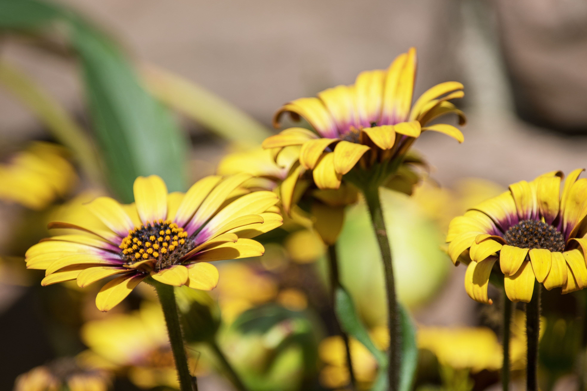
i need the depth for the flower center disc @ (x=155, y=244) 163 mm
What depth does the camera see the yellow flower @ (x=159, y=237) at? 166 mm
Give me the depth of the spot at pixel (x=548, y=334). 192 mm
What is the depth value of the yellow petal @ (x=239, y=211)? 166 mm
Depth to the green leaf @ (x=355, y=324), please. 174 mm
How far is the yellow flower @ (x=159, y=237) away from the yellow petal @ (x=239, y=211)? 19 mm
